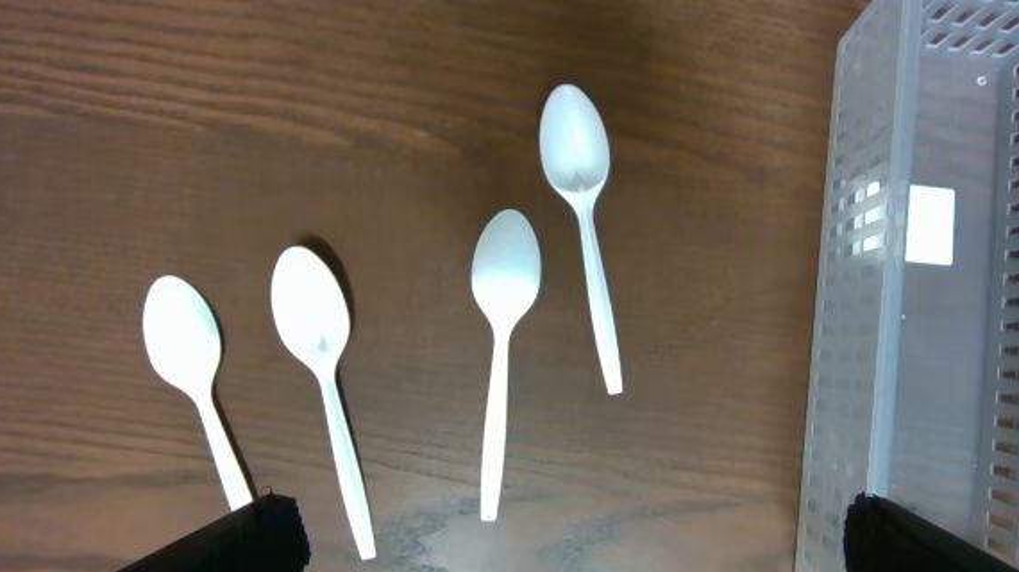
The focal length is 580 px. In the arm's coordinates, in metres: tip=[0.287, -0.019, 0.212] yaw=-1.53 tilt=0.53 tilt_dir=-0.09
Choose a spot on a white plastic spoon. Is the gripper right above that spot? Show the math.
White plastic spoon: pixel (310, 310)
Spot straight below the gripper: (532, 411)
Error right in the image ≈ -0.118 m
Error up in the image ≈ 0.053 m
Image right, in the arm's axes = (cos(yaw), sin(yaw)) = (cos(-1.53), sin(-1.53)) = (0.041, -0.999)
Image up, in the arm's axes = (-sin(yaw), cos(yaw)) = (0.999, 0.041)
Move = error right × image right + error up × image up = -0.118 × (0.041, -0.999) + 0.053 × (0.999, 0.041) = (0.048, 0.120) m
Target = tip + move = (0.287, -0.019) + (0.048, 0.120) = (0.335, 0.101) m
Distance to move = √(0.048² + 0.120²) = 0.129 m
Lined up (within 0.02 m)? 0.129 ≥ 0.02, so no
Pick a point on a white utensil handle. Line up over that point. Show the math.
White utensil handle: pixel (351, 476)
Spot straight below the gripper: (532, 411)
Error right in the image ≈ -0.097 m
Error up in the image ≈ -0.035 m
Image right, in the arm's axes = (cos(yaw), sin(yaw)) = (cos(-1.53), sin(-1.53)) = (0.041, -0.999)
Image up, in the arm's axes = (-sin(yaw), cos(yaw)) = (0.999, 0.041)
Move = error right × image right + error up × image up = -0.097 × (0.041, -0.999) + (-0.035) × (0.999, 0.041) = (-0.039, 0.095) m
Target = tip + move = (0.287, -0.019) + (-0.039, 0.095) = (0.248, 0.076) m
Distance to move = √((-0.039)² + 0.095²) = 0.103 m
Lined up already (within 0.02 m)? 0.103 ≥ 0.02, so no
